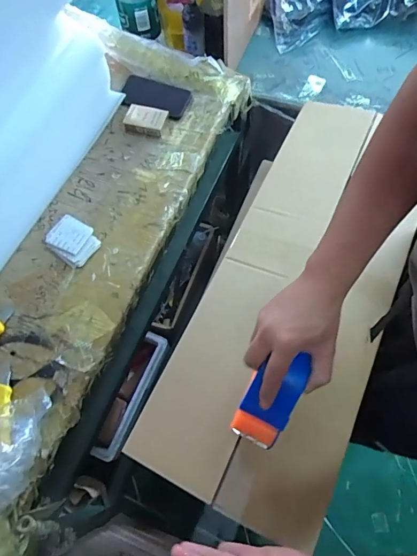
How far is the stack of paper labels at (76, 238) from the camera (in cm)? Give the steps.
Opposite edges: (55, 224), (90, 257)
Real span ≈ 9.3 cm
Span in the image = √((90 − 55)² + (257 − 224)²) = 48 px
Focal length ≈ 380 px
Depth = focal length × real span / span in the image = 380 × 9.3 / 48 = 73.6 cm
